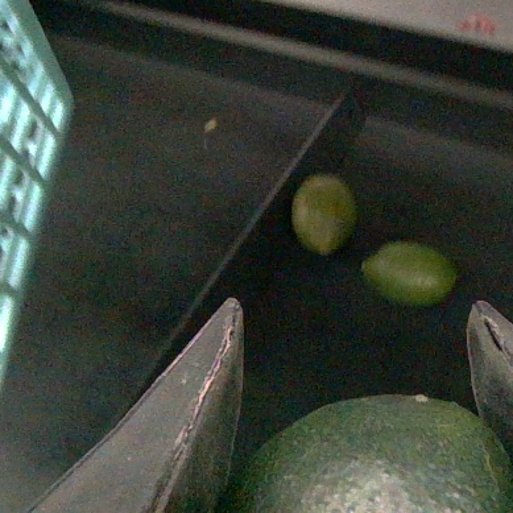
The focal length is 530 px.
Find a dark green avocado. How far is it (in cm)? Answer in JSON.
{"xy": [381, 462], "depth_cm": 7.0}
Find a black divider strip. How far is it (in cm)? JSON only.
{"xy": [326, 144], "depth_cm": 61.7}
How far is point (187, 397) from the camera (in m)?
0.07
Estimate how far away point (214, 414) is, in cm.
7.6
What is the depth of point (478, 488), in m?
0.07
